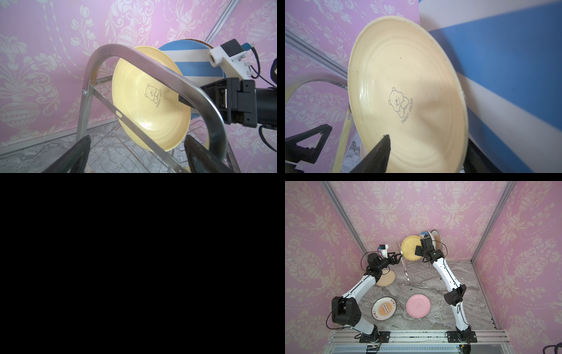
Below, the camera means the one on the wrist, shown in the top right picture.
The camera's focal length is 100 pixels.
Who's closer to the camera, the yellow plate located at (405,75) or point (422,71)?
Point (422,71) is closer to the camera.
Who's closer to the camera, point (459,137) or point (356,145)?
Point (459,137) is closer to the camera.
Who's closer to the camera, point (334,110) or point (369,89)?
Point (369,89) is closer to the camera.
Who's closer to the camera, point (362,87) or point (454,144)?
Point (454,144) is closer to the camera.
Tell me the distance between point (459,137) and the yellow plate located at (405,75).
About 3.4 in, straight-line.
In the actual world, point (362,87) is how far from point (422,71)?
approx 4.7 in
